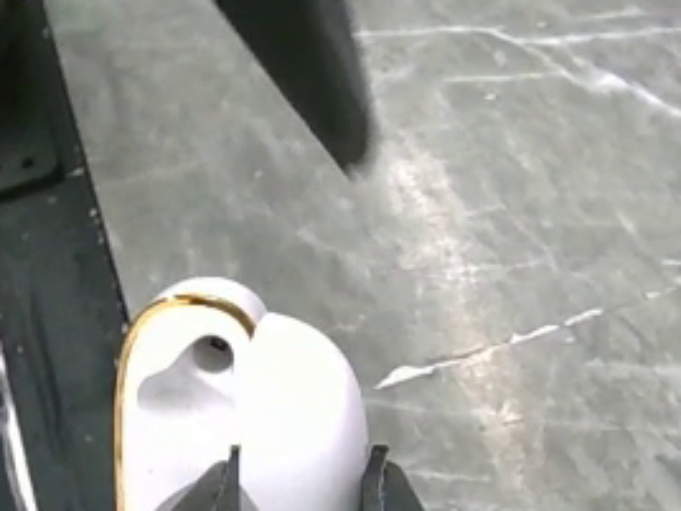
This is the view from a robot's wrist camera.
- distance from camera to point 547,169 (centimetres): 49.7
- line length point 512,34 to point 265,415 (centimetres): 42.6
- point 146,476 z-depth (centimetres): 14.8
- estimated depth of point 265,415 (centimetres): 13.6
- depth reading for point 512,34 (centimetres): 52.9
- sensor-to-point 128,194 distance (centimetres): 50.8
